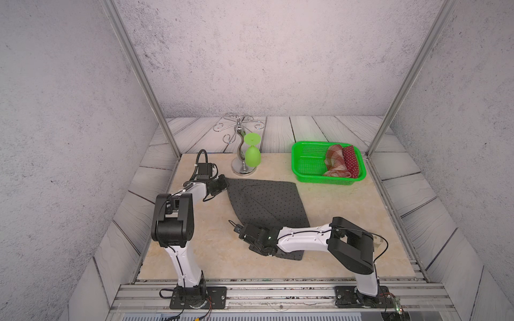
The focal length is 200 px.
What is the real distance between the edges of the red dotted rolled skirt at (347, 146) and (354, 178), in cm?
20.7
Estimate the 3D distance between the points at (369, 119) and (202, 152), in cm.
88.7
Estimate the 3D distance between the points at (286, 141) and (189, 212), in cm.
79.3
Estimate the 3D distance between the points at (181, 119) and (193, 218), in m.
0.703
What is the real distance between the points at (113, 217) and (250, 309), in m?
0.599
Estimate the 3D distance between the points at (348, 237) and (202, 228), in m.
0.651
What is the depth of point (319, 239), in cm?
51.2
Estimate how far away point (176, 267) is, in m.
0.585
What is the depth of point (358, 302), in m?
0.721
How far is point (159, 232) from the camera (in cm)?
51.7
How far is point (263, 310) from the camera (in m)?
0.721
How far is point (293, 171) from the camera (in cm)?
103.5
